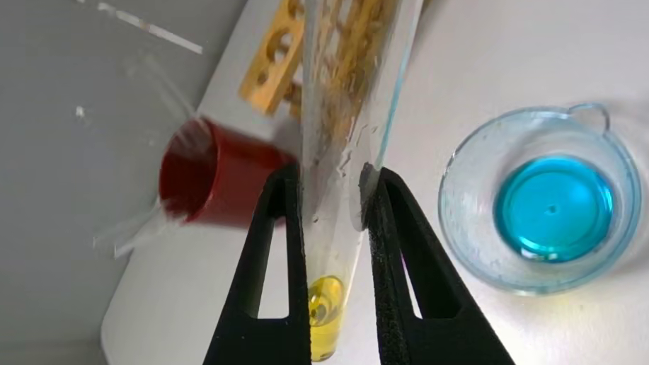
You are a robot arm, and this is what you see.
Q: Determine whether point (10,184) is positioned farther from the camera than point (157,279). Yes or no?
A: No.
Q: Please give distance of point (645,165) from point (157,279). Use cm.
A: About 46 cm.
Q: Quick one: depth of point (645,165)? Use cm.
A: About 23 cm.
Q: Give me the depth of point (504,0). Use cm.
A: About 29 cm.
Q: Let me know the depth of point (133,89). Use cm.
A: About 46 cm.
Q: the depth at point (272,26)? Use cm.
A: About 30 cm.
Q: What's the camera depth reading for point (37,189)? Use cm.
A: About 45 cm.
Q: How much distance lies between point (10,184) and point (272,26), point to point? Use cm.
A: About 33 cm.
